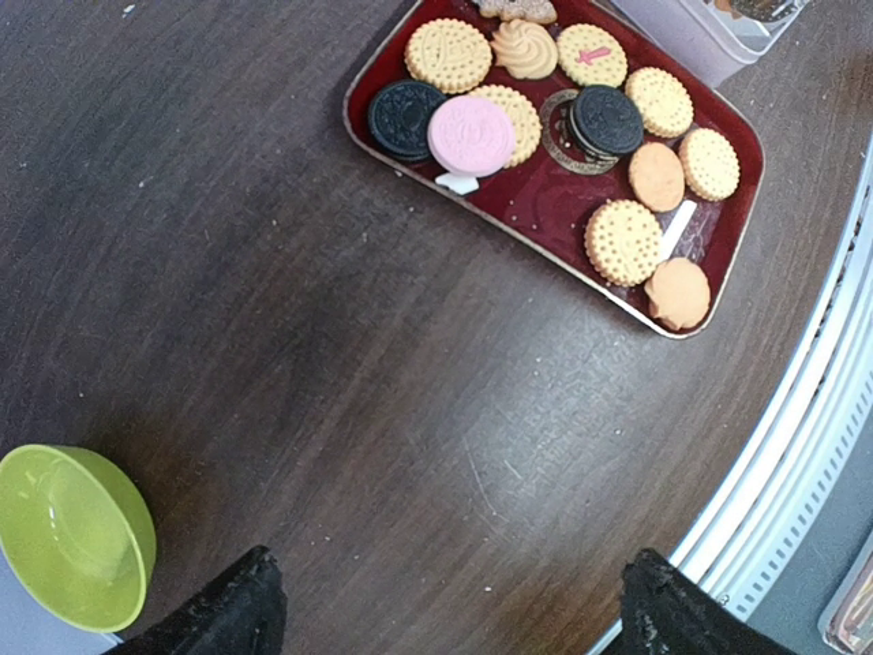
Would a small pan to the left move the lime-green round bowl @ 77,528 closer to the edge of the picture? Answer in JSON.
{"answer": "no"}
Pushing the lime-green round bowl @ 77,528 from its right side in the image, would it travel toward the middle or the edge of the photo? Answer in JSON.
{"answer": "the edge"}
